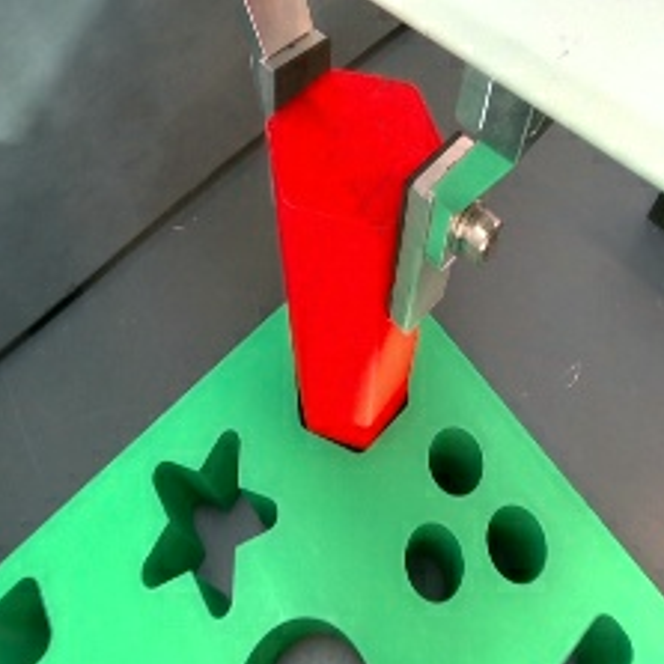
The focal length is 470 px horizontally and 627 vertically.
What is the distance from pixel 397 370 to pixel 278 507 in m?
0.065

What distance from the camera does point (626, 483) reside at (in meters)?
0.231

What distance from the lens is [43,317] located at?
0.953 ft

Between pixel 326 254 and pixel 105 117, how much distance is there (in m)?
0.233

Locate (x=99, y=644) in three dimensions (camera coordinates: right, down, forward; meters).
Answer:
(-0.088, 0.089, 0.173)

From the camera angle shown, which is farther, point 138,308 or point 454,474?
point 138,308

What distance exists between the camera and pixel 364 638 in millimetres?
168

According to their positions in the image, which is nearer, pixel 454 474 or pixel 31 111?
pixel 454 474

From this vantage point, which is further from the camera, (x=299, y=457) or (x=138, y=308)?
(x=138, y=308)

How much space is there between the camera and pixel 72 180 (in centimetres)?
28.8

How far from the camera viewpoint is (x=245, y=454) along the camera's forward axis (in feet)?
0.652

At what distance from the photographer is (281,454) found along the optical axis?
7.77 inches

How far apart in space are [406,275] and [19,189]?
0.870 ft

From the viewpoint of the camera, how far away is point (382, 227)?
0.381 ft

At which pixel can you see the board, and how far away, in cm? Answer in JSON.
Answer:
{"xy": [129, 635], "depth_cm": 17.4}

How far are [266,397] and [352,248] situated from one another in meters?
0.100

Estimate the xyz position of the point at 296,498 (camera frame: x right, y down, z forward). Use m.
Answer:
(-0.015, 0.051, 0.190)

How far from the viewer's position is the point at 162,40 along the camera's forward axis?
0.299 metres
